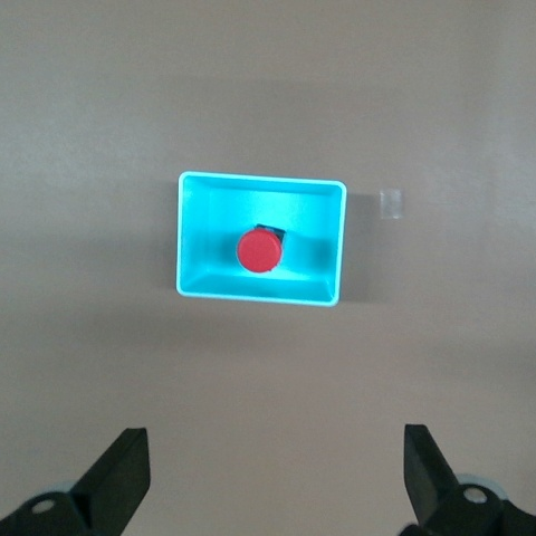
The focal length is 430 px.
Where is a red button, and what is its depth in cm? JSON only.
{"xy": [259, 250], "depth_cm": 36.8}
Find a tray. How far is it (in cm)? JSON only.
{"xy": [213, 268], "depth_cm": 45.0}
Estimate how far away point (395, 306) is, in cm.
45.2
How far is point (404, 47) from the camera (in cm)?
41.5
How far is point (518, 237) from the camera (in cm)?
43.8
